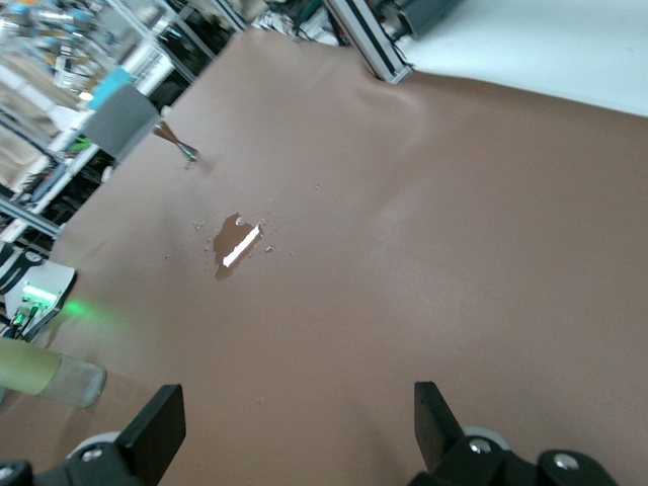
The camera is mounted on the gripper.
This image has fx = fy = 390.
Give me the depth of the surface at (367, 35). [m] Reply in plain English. The camera sees the surface at (367, 35) at a depth of 0.597 metres.
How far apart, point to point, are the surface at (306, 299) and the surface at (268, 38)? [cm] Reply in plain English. Measured in 3D, the distance from the surface at (306, 299) to the surface at (268, 38) is 109.6 centimetres.
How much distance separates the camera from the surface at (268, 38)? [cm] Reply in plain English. From the viewpoint of this photo, the surface at (268, 38) is 128.3 centimetres away.
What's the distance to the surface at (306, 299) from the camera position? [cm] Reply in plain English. The surface at (306, 299) has a depth from the camera of 49.8 centimetres.
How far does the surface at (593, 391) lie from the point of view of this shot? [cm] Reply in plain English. The depth of the surface at (593, 391) is 27.0 centimetres.
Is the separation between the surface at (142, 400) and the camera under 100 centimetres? yes
